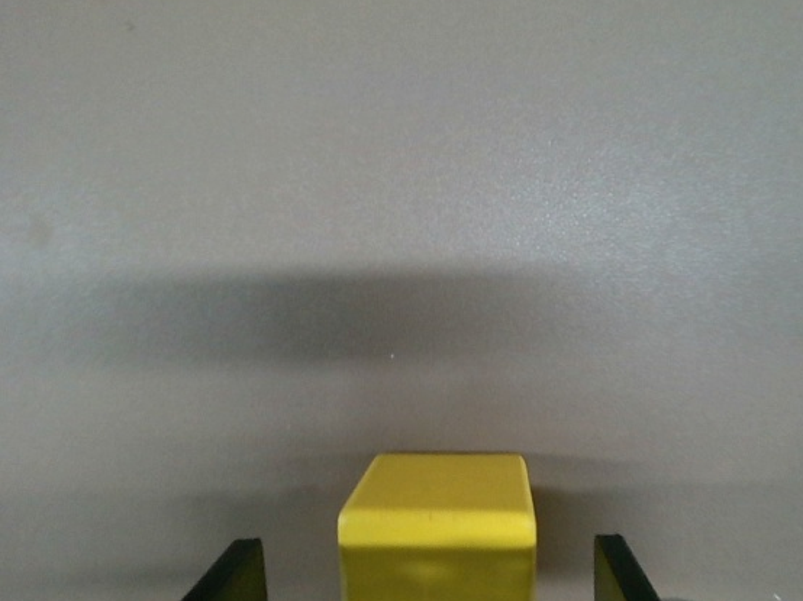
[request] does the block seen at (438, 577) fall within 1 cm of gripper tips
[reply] No.
